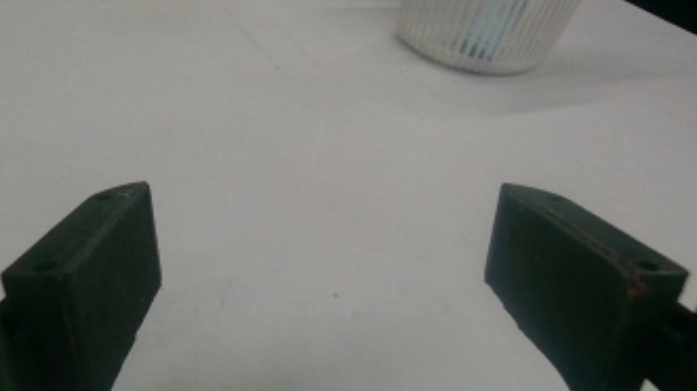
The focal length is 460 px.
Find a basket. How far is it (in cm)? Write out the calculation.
Pixel: (489, 28)
Endpoints: (396, 32), (561, 32)
Size in pixels = 561 - 396 = 165 px
Actual size: about 11.9 cm
Depth = focal length * actual size / size in pixels = 460 * 11.9 / 165 = 33.2 cm
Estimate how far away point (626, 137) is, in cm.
31.1
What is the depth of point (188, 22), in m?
0.318
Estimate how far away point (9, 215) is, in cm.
17.0
